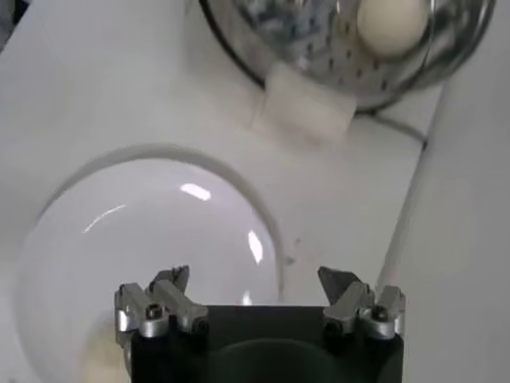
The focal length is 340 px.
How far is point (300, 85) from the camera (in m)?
0.286
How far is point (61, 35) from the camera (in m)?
0.424
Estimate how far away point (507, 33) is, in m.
0.521
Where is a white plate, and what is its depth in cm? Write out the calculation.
Location: (153, 215)
Edges: (15, 304), (254, 209)
Span in the image = sqrt((254 - 15)^2 + (304 - 209)^2) = 257 px
True span: about 30.7 cm
Depth = focal length * true span / span in the image = 340 * 30.7 / 257 = 40.6 cm
